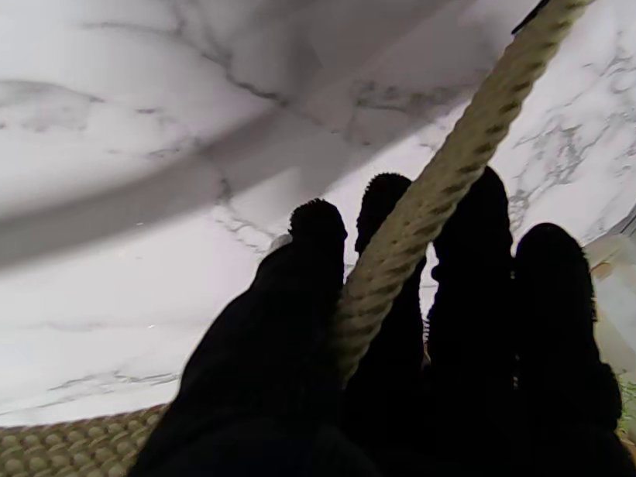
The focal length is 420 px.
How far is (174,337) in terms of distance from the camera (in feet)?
0.657

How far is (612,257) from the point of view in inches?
27.35

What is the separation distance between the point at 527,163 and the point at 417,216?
154 millimetres

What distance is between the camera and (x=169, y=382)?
9.40 inches

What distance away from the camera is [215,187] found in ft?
0.446

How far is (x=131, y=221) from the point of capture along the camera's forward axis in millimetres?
133

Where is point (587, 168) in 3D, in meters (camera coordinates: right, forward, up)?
(0.176, 0.255, 0.046)

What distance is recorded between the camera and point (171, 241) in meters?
0.148

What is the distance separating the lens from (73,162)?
110mm

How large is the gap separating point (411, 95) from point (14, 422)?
0.213 m

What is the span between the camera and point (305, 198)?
15.9cm

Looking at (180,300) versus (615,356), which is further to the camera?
(615,356)

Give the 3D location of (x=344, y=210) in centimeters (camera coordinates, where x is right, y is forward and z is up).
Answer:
(1.2, 17.6, 1.2)

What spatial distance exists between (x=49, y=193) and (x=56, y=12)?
4.7cm

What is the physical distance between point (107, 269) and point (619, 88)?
0.237 meters

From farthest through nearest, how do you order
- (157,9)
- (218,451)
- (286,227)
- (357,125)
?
(286,227), (357,125), (157,9), (218,451)

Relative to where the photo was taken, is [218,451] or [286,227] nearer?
[218,451]

